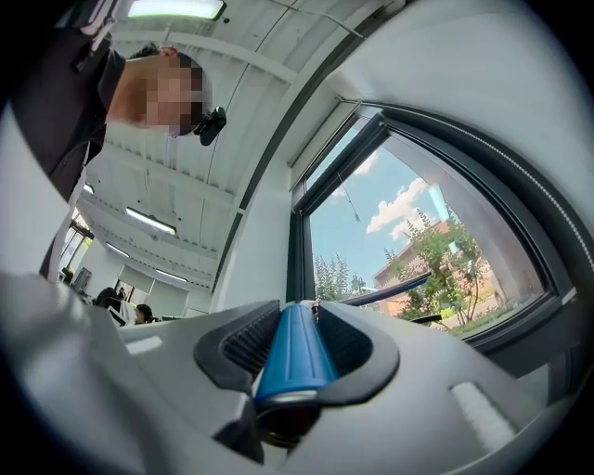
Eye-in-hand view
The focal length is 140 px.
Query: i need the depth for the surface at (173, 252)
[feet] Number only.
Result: 10
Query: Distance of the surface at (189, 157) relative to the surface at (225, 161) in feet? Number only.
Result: 2
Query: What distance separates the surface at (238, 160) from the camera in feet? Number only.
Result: 5
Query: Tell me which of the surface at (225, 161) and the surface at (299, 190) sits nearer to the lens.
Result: surface at (299, 190)
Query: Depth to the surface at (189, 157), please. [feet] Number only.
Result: 5
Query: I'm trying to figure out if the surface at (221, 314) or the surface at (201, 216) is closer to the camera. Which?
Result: surface at (221, 314)
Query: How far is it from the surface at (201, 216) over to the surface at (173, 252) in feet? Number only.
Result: 6
